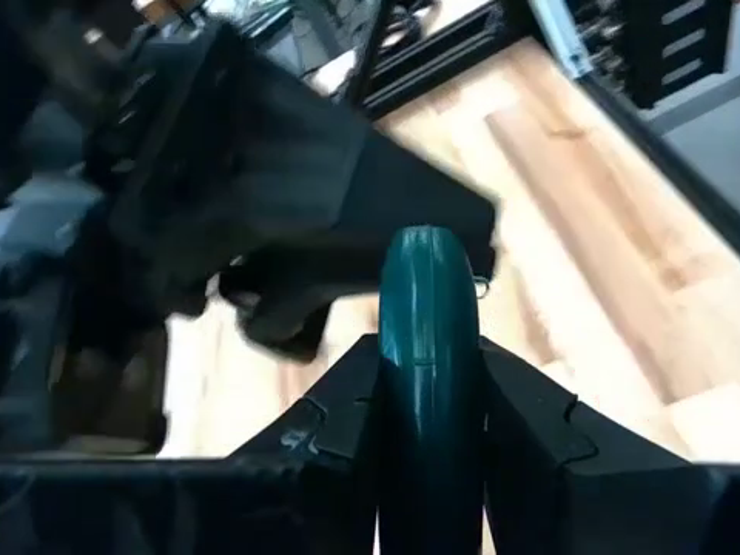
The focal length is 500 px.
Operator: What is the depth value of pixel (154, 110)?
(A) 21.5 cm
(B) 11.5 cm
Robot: B
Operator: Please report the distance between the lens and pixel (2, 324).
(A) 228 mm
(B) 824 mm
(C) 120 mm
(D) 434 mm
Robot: C
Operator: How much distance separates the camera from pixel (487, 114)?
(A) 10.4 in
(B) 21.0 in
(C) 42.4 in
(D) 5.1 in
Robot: B
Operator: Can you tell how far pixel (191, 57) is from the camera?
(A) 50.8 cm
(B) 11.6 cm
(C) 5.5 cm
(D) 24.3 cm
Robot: B
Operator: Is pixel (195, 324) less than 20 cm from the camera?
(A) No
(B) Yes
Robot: A
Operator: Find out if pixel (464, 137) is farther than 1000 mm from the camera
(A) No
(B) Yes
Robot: A
